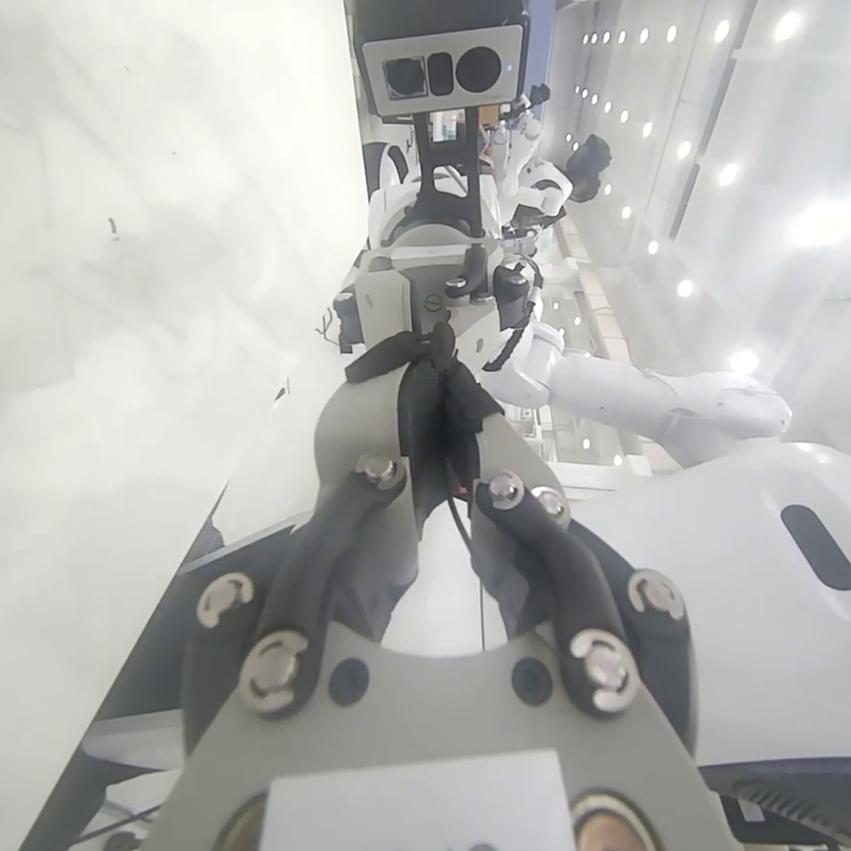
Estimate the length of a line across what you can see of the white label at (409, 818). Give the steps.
True span: about 3.2 cm
Edges: (265, 818), (570, 818)
Apparent span = 570 - 265 = 305 px
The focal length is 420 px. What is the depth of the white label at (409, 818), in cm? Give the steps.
Distance = focal length * true span / apparent span = 420 * 3.2 / 305 = 4.4 cm
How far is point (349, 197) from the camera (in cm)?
63.1
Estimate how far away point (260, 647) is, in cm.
6.1
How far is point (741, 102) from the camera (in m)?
4.830
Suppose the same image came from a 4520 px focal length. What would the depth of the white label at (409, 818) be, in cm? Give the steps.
Distance = focal length * true span / apparent span = 4520 * 3.2 / 305 = 47.4 cm
